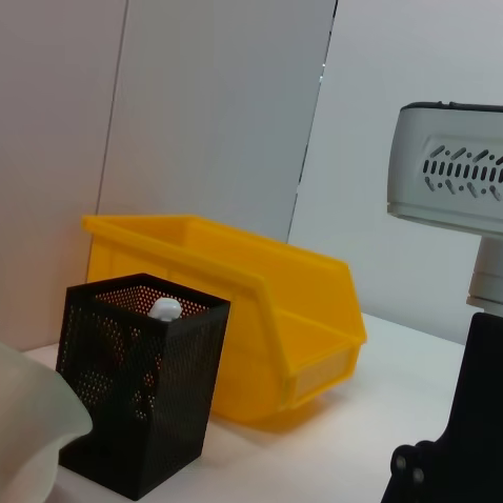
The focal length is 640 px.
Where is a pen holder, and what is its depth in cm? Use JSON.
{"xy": [137, 390], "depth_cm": 36.2}
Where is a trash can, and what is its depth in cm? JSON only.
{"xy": [263, 317], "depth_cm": 45.6}
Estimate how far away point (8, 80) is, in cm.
45.9
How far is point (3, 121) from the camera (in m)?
0.464
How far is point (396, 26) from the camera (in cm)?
85.4
